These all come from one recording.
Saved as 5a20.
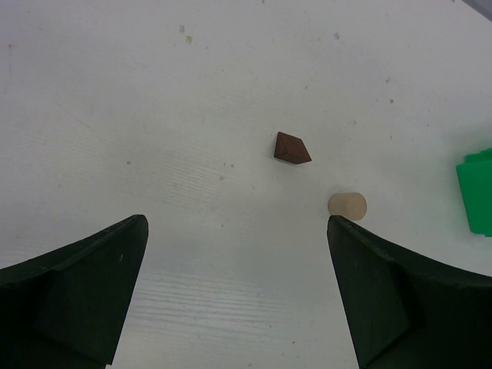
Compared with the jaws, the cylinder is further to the right in the image.
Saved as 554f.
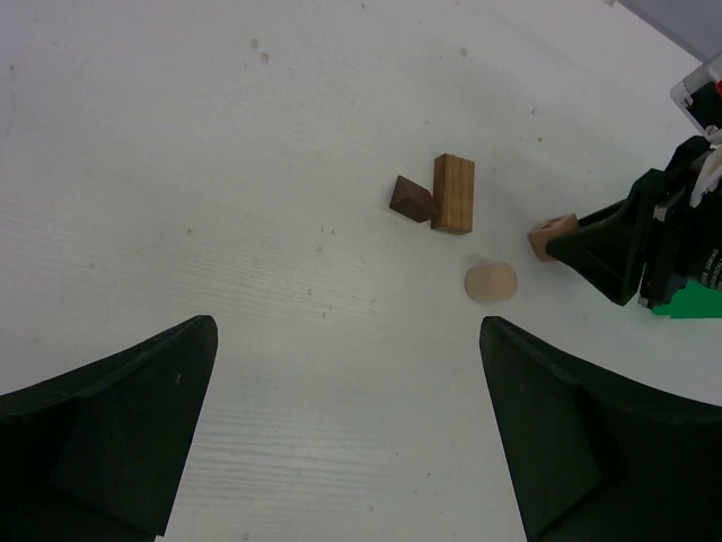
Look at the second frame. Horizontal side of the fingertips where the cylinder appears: right
